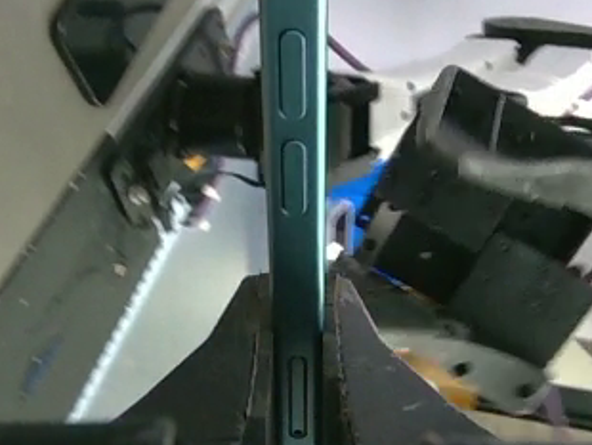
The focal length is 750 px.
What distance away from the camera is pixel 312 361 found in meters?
0.114

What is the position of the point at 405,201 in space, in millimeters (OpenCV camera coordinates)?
(44, -9, 302)

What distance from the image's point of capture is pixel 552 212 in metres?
0.307

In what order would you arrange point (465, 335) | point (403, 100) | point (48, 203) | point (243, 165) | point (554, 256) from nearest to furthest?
point (465, 335), point (554, 256), point (48, 203), point (403, 100), point (243, 165)

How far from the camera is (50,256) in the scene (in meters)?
0.443

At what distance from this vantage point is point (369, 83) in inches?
20.22

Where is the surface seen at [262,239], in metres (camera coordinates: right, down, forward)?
(-0.035, 0.018, 0.793)

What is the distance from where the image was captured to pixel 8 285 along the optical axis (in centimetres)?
41.0

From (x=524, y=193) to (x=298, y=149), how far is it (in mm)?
174

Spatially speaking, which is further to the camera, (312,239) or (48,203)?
(48,203)

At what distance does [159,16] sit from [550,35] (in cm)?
33.5

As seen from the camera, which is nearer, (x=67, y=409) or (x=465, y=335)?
(x=465, y=335)

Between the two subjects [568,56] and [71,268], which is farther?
[568,56]

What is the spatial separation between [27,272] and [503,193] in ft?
0.883

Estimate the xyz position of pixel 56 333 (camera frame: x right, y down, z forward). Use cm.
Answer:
(-14.5, 6.7, 45.4)

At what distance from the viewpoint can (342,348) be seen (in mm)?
104

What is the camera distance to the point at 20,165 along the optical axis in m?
0.408

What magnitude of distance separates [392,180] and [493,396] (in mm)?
95

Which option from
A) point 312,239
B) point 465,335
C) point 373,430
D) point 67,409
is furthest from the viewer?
point 67,409

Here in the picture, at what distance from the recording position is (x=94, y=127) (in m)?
0.471

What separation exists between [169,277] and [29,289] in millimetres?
174

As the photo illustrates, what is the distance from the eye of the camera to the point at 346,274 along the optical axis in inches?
11.36

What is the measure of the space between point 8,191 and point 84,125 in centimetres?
7.8
